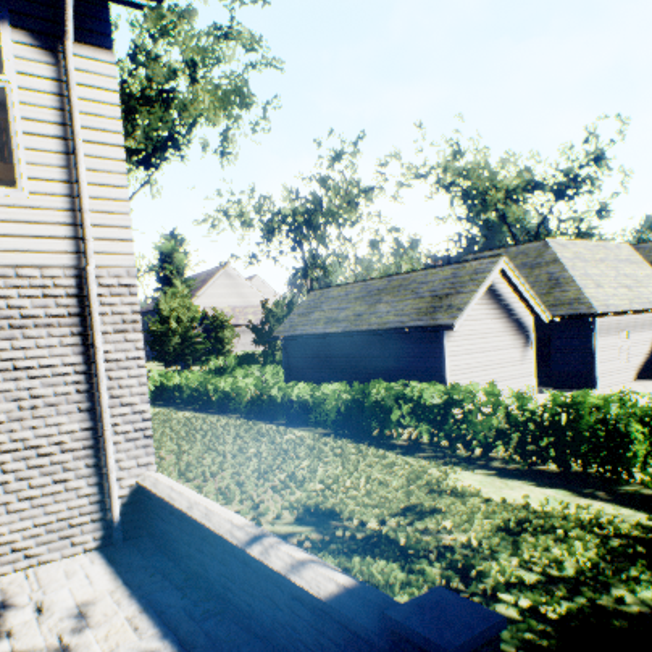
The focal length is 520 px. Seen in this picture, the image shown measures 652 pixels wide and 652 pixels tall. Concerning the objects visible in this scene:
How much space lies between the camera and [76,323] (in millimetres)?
6143

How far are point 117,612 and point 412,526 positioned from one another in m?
4.24

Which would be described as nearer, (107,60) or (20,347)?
(20,347)

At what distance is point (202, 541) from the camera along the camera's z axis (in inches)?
191

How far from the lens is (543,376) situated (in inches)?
1017

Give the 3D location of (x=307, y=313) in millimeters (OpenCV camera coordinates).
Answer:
(-985, -488, 25647)

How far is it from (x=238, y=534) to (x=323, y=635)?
1293 millimetres

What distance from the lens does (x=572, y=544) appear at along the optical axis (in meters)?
6.55

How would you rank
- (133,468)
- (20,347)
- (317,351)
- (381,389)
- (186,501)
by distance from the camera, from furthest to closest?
(317,351), (381,389), (133,468), (20,347), (186,501)

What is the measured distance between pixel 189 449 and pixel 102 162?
7.17 meters

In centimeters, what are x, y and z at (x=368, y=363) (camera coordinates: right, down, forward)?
(166, 161, 2080)

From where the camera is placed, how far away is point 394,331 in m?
19.0

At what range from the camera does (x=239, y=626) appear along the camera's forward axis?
4.24 meters

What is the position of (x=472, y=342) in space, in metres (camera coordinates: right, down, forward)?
(5.11, 0.69, 18.66)

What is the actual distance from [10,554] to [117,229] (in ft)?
13.4

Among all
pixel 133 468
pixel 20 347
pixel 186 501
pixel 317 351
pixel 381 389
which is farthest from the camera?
pixel 317 351

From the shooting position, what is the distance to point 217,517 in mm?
4722

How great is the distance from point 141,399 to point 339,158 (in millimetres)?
31315

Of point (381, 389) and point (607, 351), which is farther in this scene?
point (607, 351)

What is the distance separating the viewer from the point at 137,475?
6447 millimetres

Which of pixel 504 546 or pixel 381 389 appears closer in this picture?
pixel 504 546

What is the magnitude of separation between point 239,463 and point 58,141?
6393mm

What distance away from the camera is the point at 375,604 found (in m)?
3.02
